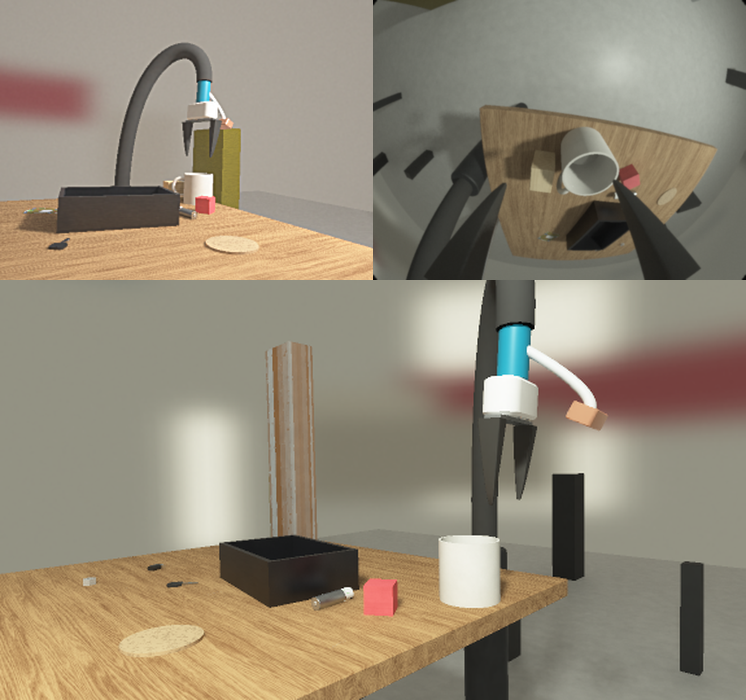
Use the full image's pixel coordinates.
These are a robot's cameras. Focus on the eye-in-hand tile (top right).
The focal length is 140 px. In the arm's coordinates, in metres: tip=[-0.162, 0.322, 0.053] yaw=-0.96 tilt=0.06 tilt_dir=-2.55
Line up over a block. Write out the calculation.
Block: at (543, 171)
Spot straight below the gripper: (558, 130)
Error right in the picture: about -0.027 m
Error up in the picture: about -0.048 m
Picture right, in the arm's axes = (cos(yaw), sin(yaw)) = (cos(-0.96), sin(-0.96)) = (0.574, -0.819)
Picture up, in the arm's axes = (-sin(yaw), cos(yaw)) = (0.819, 0.574)
Move = error right * picture right + error up * picture up = -0.027 * (0.574, -0.819) + (-0.048) * (0.819, 0.574) = (-0.055, -0.005) m
Target = tip + move = (-0.162, 0.322) + (-0.055, -0.005) = (-0.217, 0.317) m
Length of the move = sqrt((-0.055)^2 + (-0.005)^2) = 0.055 m
Lined up to begin with (within 0.02 m)? 0.055 >= 0.02, so no
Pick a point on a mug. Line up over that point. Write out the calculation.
Mug: at (586, 168)
Spot straight below the gripper: (558, 130)
Error right in the picture: about 0.053 m
Error up in the picture: about -0.076 m
Picture right, in the arm's axes = (cos(yaw), sin(yaw)) = (cos(-0.96), sin(-0.96)) = (0.574, -0.819)
Picture up, in the arm's axes = (-sin(yaw), cos(yaw)) = (0.819, 0.574)
Move = error right * picture right + error up * picture up = 0.053 * (0.574, -0.819) + (-0.076) * (0.819, 0.574) = (-0.032, -0.087) m
Target = tip + move = (-0.162, 0.322) + (-0.032, -0.087) = (-0.194, 0.235) m
Length of the move = sqrt((-0.032)^2 + (-0.087)^2) = 0.093 m
Lined up to begin with (within 0.02 m)? 0.093 >= 0.02, so no
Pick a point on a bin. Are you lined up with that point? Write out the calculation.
Bin: at (601, 230)
Spot straight below the gripper: (558, 130)
Error right in the picture: about 0.151 m
Error up in the picture: about -0.402 m
Picture right, in the arm's axes = (cos(yaw), sin(yaw)) = (cos(-0.96), sin(-0.96)) = (0.574, -0.819)
Picture up, in the arm's axes = (-sin(yaw), cos(yaw)) = (0.819, 0.574)
Move = error right * picture right + error up * picture up = 0.151 * (0.574, -0.819) + (-0.402) * (0.819, 0.574) = (-0.243, -0.354) m
Target = tip + move = (-0.162, 0.322) + (-0.243, -0.354) = (-0.405, -0.032) m
Length of the move = sqrt((-0.243)^2 + (-0.354)^2) = 0.429 m
Lined up (within 0.02 m)? 0.429 >= 0.02, so no
